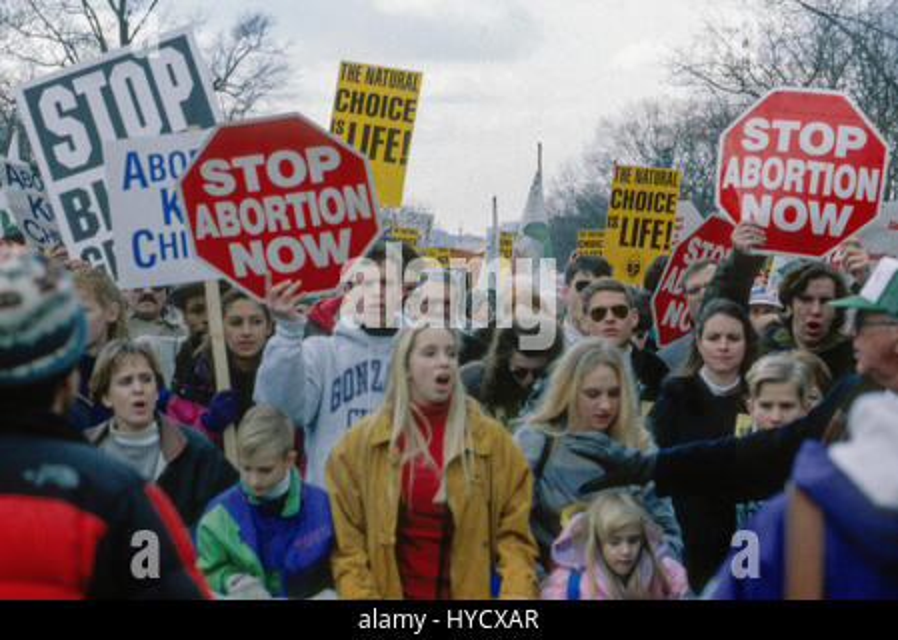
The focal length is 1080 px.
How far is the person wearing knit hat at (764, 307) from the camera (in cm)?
732.6
